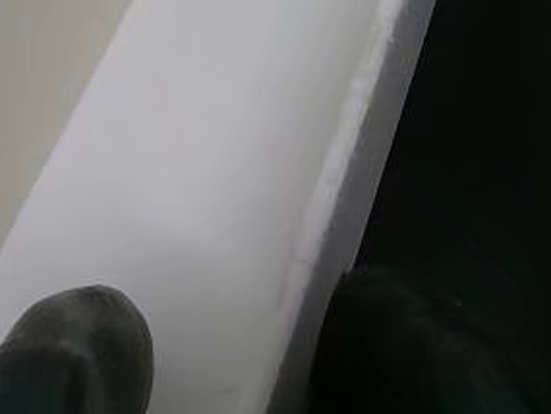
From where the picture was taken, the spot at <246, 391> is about 7.9 cm away.
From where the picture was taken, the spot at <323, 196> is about 9.5 cm away.
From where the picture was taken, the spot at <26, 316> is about 8.6 cm away.
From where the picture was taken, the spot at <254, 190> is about 13.6 cm away.
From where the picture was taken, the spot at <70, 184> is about 14.7 cm away.
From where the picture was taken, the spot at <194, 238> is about 13.6 cm away.
